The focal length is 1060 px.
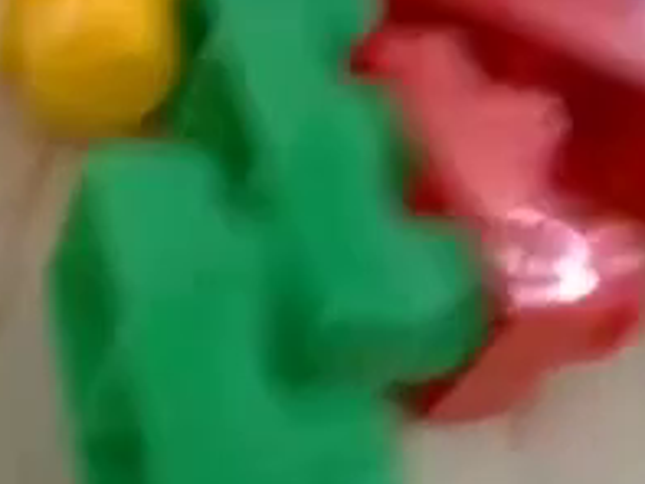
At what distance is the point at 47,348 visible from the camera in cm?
16.2

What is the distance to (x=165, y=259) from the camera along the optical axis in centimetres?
14.0

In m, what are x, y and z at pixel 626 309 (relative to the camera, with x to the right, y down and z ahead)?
(0.048, 0.011, 0.179)

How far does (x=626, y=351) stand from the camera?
0.707 feet

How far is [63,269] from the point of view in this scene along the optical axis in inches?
6.28

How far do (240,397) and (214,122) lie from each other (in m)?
0.061

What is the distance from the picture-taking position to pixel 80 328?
15.1cm

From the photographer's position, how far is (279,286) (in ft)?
0.494

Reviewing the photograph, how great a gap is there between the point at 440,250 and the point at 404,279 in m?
0.011

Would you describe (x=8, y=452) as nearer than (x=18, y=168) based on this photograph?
Yes

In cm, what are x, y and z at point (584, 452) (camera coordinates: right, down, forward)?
(4.5, 3.8, 19.4)

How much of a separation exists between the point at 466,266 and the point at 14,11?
3.53 inches

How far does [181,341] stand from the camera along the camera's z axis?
0.436 ft

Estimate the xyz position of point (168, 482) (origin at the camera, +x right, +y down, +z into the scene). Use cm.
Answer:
(-1.8, 2.8, 11.9)

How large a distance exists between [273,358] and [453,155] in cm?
5.3

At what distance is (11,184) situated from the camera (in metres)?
0.181

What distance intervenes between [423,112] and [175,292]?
0.213ft

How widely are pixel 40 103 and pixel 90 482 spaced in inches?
2.99

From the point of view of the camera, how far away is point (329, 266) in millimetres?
151
